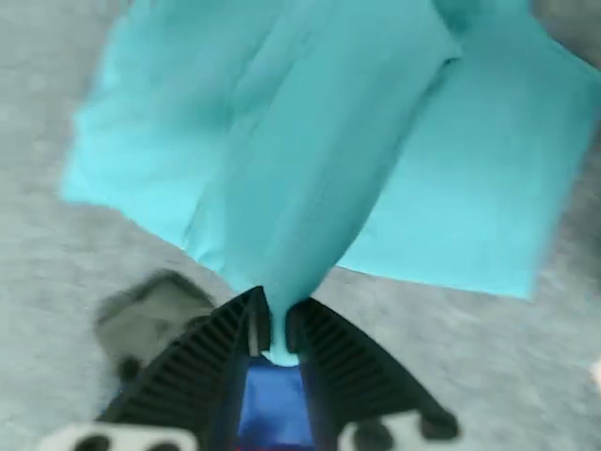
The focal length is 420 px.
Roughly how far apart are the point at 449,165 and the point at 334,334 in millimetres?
117

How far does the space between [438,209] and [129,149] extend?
0.514ft

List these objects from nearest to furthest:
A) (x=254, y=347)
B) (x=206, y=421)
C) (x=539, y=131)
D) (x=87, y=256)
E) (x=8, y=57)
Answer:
(x=206, y=421) → (x=254, y=347) → (x=539, y=131) → (x=8, y=57) → (x=87, y=256)

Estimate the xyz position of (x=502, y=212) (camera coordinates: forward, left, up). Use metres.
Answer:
(0.196, -0.094, 0.006)

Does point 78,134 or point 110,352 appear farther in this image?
point 110,352

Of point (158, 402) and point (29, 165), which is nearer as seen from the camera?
point (158, 402)

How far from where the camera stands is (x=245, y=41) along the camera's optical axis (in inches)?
7.72

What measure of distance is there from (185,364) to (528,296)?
0.194 m

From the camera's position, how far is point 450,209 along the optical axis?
0.198 meters

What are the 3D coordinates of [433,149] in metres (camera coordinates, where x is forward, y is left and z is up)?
(0.191, -0.060, 0.034)

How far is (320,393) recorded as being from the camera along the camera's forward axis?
8.8 cm

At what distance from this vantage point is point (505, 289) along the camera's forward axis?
22.1cm

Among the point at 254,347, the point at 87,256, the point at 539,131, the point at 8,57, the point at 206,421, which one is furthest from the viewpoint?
the point at 87,256

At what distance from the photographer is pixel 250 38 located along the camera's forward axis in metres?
0.196

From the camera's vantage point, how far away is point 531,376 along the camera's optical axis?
24.0cm

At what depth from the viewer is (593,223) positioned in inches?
8.14

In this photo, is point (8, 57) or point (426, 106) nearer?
point (426, 106)

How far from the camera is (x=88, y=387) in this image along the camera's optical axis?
0.300 m

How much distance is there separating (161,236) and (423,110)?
155mm

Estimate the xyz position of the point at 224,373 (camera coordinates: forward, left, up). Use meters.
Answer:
(0.093, 0.016, -0.032)

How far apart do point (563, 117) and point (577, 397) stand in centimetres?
16.0

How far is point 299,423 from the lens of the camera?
0.793ft

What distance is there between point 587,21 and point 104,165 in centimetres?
24.0
